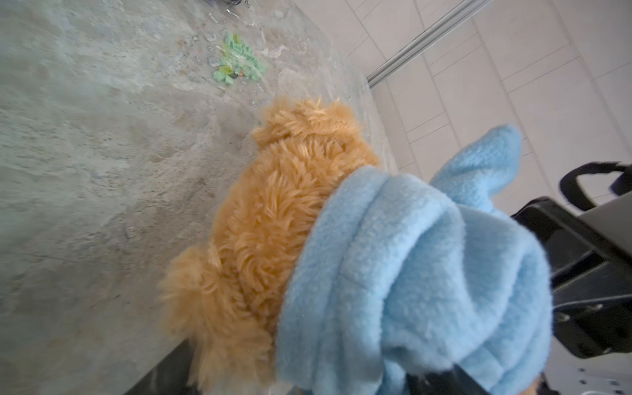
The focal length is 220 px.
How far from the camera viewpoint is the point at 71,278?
11.4cm

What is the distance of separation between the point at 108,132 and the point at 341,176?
0.162 metres

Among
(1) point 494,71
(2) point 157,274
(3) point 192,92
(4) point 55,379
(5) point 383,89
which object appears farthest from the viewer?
(5) point 383,89

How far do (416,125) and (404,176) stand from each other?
2.533 ft

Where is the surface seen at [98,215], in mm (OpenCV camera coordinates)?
(-122, 2, 130)

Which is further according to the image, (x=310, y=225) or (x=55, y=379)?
(x=55, y=379)

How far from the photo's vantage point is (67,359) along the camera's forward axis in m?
0.105

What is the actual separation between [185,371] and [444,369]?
7.5cm

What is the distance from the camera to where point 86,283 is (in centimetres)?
11.8

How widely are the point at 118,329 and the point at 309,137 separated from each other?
141mm

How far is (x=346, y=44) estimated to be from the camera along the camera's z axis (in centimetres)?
64.0

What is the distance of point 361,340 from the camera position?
0.205 ft

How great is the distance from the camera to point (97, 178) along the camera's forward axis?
135 millimetres

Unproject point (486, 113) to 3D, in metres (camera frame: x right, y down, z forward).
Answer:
(0.512, -0.256, 0.619)

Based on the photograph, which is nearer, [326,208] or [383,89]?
[326,208]

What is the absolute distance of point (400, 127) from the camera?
758mm

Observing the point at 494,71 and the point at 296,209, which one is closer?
the point at 296,209

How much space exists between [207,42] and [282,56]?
5.93 inches

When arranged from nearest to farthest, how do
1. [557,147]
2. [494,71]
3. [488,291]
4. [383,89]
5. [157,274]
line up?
[488,291]
[157,274]
[557,147]
[494,71]
[383,89]

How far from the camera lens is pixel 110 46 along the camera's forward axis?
0.164 meters

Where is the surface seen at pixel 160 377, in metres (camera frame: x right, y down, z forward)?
(-0.040, 0.044, 0.061)

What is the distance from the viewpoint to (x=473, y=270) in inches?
2.52

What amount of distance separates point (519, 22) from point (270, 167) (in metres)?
0.872
